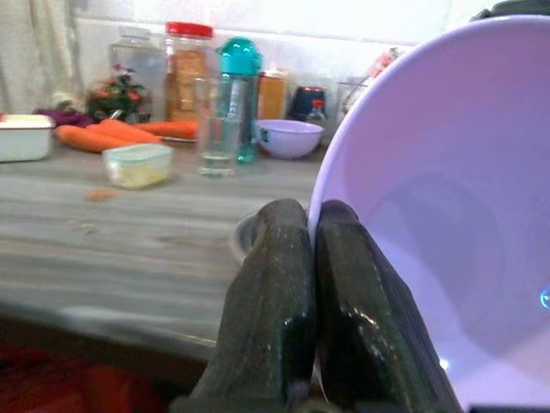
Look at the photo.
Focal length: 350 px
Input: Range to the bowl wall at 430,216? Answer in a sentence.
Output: I'd say 129 mm.
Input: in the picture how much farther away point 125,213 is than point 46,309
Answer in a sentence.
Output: Depth difference is 151 mm.
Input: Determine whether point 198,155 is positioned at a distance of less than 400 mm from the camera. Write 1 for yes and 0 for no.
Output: 0
